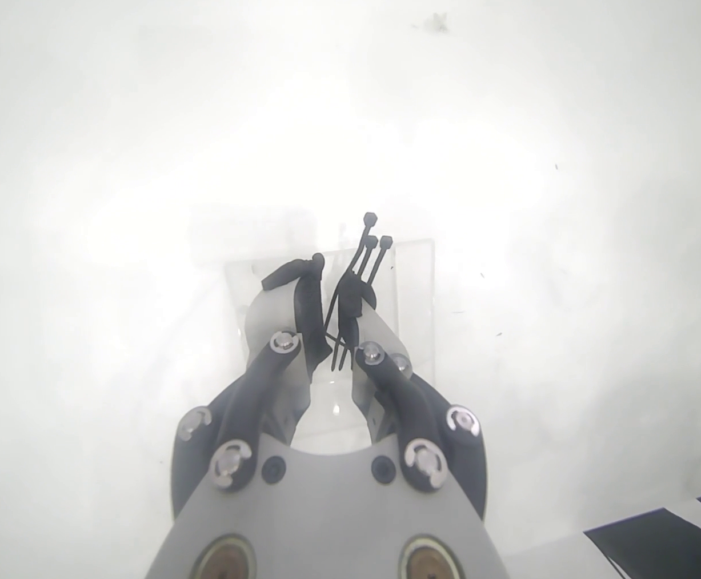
Question: Quick one: depth of the counter at 155,130?
Answer: 123 millimeters

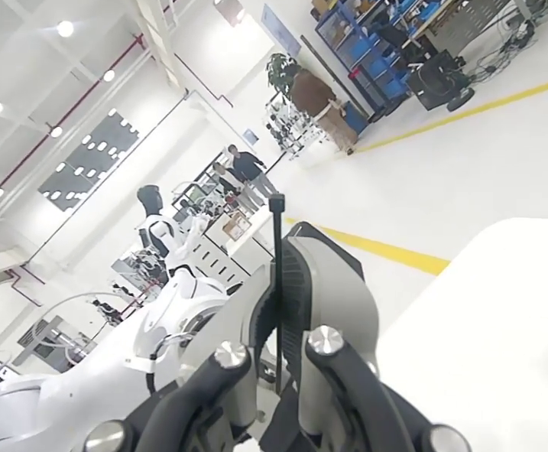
Question: Quick one: depth of pixel 71,141?
Answer: 6510 millimeters

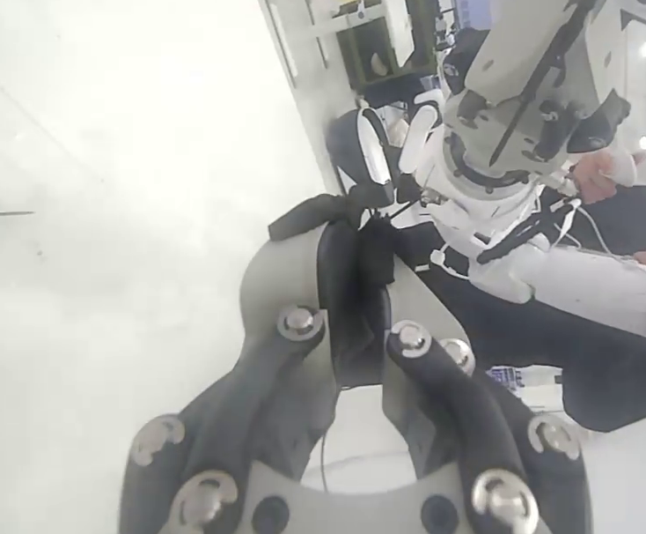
Question: Quick one: depth of pixel 314,50?
Answer: 2552 millimeters

